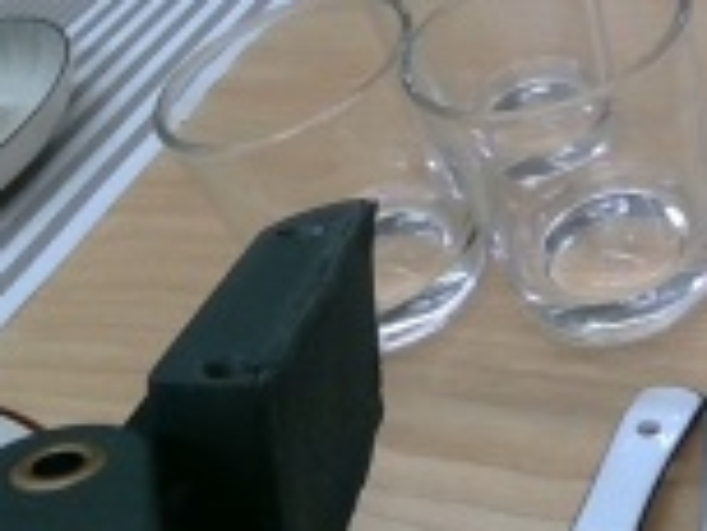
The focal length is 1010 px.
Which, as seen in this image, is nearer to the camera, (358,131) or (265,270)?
(265,270)

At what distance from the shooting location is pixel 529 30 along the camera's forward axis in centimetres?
27.4

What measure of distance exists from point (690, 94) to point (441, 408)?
110 millimetres

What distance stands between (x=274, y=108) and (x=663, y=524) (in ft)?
0.56

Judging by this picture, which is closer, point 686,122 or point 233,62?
point 686,122

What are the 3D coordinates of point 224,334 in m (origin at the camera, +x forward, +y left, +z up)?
(0.081, 0.009, -0.005)

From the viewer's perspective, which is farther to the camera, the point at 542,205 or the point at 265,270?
the point at 542,205

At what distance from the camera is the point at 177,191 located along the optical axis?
417 millimetres

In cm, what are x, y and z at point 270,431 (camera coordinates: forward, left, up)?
(7.5, 0.6, -1.2)

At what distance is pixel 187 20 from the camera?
21.31 inches

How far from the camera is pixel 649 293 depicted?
0.845 feet

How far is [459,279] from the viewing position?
0.30 metres

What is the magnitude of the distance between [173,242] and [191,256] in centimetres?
1.5

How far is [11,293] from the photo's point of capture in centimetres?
40.8

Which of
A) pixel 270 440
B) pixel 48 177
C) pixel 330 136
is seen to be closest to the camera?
pixel 270 440

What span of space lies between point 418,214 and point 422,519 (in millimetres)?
81

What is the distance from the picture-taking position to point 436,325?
30.2cm

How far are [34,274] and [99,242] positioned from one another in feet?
0.09

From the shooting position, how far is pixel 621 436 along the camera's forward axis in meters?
0.23

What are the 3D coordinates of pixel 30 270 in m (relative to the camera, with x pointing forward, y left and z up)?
(0.417, 0.121, -0.001)

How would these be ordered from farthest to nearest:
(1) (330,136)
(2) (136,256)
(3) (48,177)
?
(3) (48,177) → (2) (136,256) → (1) (330,136)

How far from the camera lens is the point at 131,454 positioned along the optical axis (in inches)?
2.86
